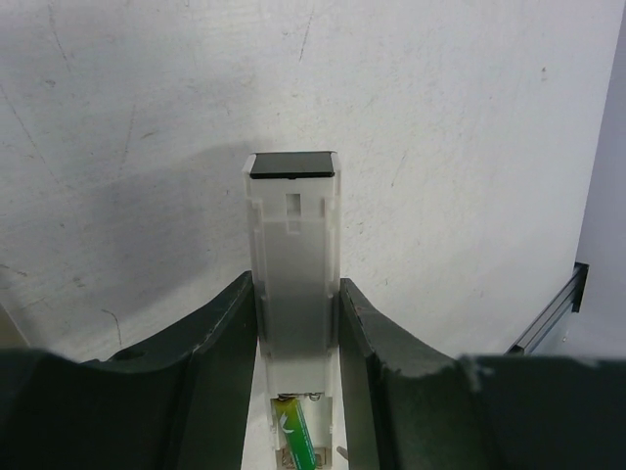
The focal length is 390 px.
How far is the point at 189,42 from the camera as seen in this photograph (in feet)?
0.457

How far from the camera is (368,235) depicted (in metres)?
0.237

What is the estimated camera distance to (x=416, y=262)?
0.922 ft

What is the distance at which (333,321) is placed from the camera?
136 millimetres

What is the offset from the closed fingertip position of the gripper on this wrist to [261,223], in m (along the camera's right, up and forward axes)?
(-0.010, 0.022, -0.034)

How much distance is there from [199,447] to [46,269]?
9.4 cm

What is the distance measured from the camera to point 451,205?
11.42 inches

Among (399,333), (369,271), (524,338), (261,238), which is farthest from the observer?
(524,338)

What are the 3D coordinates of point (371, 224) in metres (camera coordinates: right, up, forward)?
(0.037, 0.009, 0.235)

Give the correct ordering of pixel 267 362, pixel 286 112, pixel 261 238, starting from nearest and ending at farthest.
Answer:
pixel 261 238
pixel 267 362
pixel 286 112

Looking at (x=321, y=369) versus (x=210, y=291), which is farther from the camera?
(x=210, y=291)

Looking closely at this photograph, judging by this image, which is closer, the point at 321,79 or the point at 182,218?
the point at 182,218

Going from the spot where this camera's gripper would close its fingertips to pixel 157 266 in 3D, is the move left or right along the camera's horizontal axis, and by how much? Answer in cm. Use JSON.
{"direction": "left", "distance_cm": 5.7}

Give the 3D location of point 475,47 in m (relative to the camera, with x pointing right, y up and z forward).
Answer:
(0.110, 0.128, 0.254)

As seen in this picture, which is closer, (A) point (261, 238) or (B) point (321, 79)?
(A) point (261, 238)

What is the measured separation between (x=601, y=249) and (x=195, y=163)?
24.87 inches

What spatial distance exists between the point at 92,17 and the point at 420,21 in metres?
0.169

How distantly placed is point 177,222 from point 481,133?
0.240 metres

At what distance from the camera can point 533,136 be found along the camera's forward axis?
13.82 inches

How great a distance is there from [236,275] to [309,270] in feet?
0.225

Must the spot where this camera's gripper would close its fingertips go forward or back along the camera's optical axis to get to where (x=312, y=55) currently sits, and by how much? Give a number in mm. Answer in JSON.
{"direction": "forward", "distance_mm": 25}

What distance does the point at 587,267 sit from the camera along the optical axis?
0.593m

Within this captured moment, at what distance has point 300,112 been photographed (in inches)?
7.07

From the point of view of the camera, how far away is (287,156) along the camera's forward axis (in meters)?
0.122

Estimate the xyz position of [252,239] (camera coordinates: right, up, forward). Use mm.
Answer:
(-18, 0, 119)

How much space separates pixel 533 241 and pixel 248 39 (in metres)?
0.396

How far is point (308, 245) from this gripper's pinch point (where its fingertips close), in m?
0.034
